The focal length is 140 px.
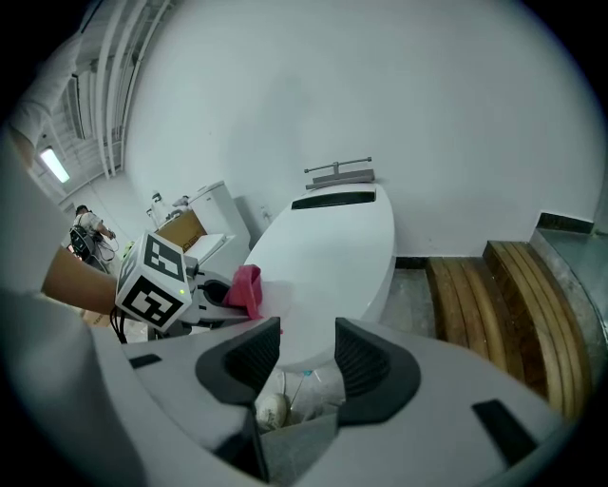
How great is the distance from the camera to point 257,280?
231 millimetres

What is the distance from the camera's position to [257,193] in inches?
33.84

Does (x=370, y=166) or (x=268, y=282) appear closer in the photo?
(x=268, y=282)

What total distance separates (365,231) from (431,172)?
0.492 m

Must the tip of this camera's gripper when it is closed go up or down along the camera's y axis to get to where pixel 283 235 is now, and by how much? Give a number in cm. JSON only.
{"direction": "up", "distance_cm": 8.2}

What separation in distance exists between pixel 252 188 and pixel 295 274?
0.769 meters

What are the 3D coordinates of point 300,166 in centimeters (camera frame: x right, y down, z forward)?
(-2.7, -39.4, 67.0)

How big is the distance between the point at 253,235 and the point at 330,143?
2.828ft

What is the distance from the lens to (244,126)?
2.034ft

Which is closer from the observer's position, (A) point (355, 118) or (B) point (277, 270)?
(B) point (277, 270)

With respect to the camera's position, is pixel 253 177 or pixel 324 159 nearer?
pixel 324 159

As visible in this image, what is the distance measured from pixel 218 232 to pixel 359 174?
3.124 feet

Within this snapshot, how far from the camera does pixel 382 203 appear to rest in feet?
1.261

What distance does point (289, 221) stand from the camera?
0.485 metres

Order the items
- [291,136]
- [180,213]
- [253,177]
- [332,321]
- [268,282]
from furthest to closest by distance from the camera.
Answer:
[180,213] → [253,177] → [291,136] → [268,282] → [332,321]

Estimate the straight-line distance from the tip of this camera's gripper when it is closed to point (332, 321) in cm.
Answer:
12.5

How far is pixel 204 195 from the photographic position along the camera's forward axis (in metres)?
0.738

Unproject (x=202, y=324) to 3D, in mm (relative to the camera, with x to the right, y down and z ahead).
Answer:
(-139, 108, 154)

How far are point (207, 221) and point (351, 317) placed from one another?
3.504ft

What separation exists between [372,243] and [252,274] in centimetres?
24.8

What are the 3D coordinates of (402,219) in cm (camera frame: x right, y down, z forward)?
(47.3, -12.7, 62.2)

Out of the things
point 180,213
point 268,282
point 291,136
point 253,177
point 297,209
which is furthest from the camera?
point 180,213

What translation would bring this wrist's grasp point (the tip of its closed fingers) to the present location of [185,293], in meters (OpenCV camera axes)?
(-0.120, -0.002, 0.014)

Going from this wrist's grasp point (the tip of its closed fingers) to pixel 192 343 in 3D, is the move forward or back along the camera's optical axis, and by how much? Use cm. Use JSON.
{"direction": "back", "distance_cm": 5.3}

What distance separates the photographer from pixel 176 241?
33.83 inches

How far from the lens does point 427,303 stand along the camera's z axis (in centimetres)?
55.0

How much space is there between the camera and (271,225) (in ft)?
1.675
